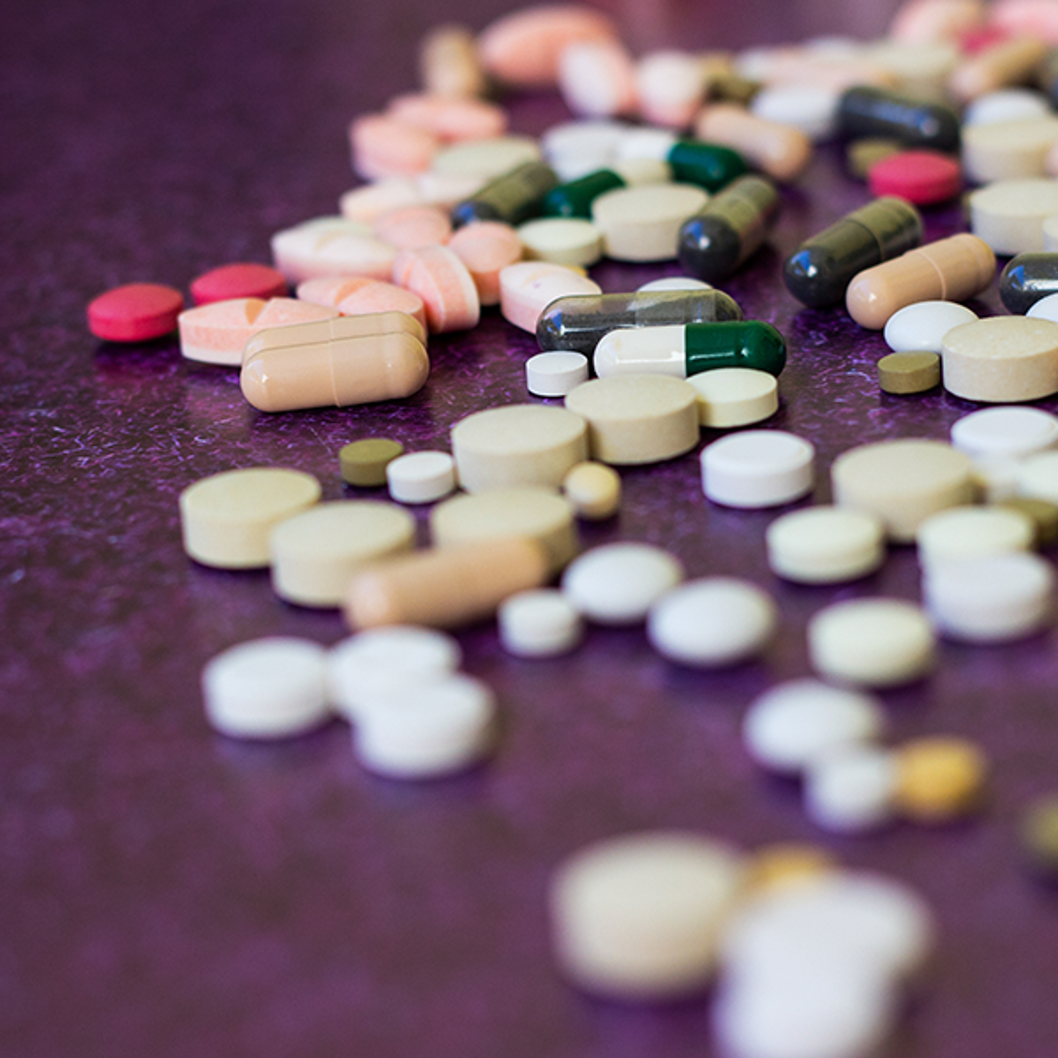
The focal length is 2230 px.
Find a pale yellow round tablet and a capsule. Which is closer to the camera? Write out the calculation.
Pale yellow round tablet: at (903, 482), depth ≈ 19.6 cm
Capsule: at (626, 314), depth ≈ 23.4 cm
Depths: 19.6 < 23.4
Closer: pale yellow round tablet
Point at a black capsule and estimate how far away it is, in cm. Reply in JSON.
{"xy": [850, 251], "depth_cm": 24.9}
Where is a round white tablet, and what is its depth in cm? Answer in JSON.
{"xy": [808, 723], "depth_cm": 16.6}
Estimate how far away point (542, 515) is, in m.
0.194
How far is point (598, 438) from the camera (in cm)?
21.4
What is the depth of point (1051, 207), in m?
0.258
